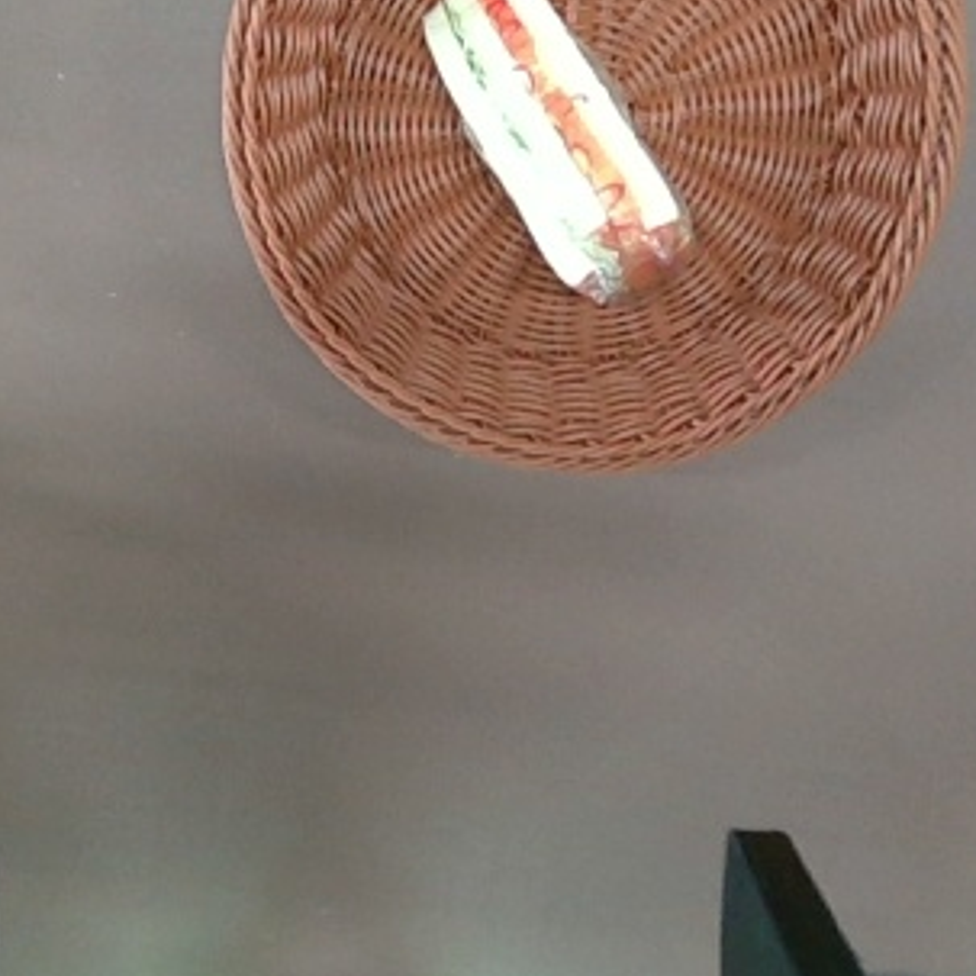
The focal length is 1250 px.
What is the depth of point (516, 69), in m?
0.474
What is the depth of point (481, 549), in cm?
61.7
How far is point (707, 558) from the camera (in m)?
0.612
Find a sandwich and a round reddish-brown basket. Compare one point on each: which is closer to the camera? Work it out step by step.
Sandwich: at (555, 130), depth ≈ 45.8 cm
Round reddish-brown basket: at (388, 304), depth ≈ 55.8 cm
Comparison: 45.8 < 55.8
Closer: sandwich
